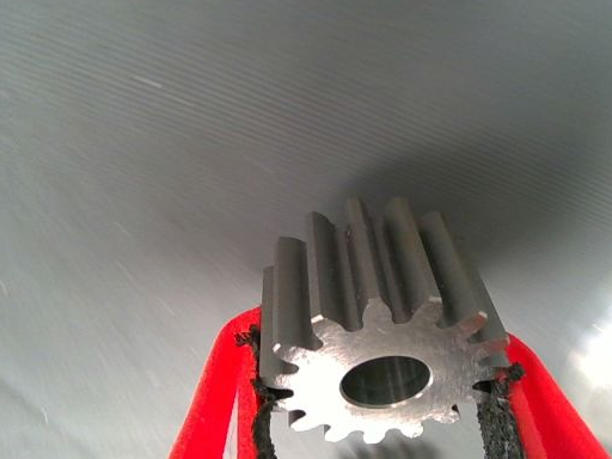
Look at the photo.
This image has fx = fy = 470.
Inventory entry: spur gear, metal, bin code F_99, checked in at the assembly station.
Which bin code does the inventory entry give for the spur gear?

Bin code F_99

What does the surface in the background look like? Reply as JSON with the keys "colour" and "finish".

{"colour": "grey", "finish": "slightly shiny, with fine lines"}

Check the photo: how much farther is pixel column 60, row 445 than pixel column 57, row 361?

That's about 0.033 meters.

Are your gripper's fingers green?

No, they are red with black on the inside edges.

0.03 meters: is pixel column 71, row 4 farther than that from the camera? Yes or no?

Yes.

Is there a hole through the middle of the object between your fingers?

Yes, there is a round hole through its middle.

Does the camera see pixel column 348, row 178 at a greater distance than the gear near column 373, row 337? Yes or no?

Yes.

